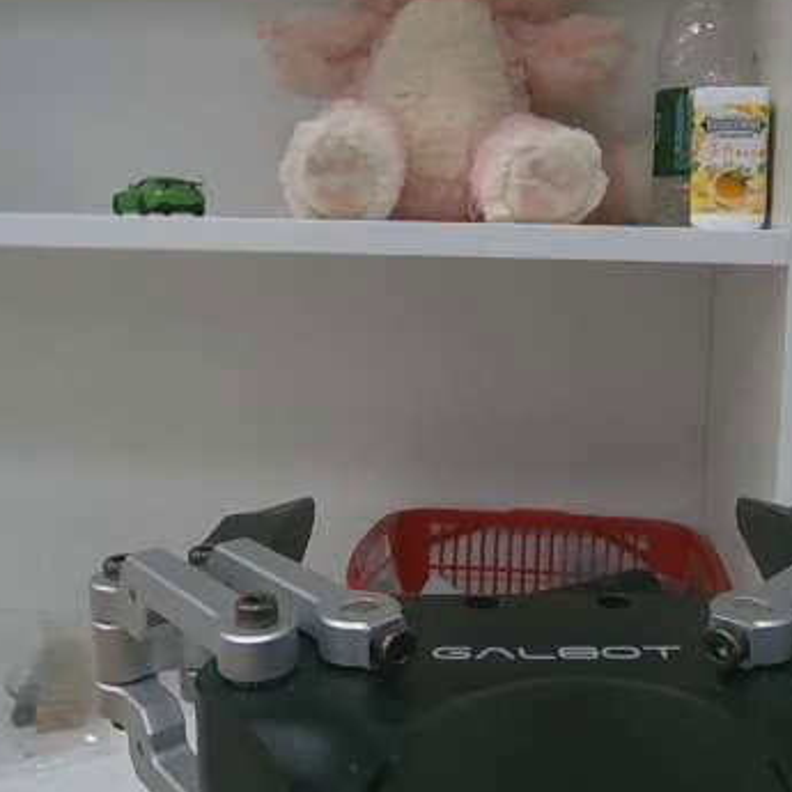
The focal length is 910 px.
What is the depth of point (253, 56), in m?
0.72
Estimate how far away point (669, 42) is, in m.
0.56
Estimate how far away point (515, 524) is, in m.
0.72
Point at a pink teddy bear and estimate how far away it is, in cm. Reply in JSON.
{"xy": [455, 53], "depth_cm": 58.6}
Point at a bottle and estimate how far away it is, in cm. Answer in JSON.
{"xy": [703, 44], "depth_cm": 55.3}
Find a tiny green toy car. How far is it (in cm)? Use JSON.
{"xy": [152, 193], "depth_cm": 54.9}
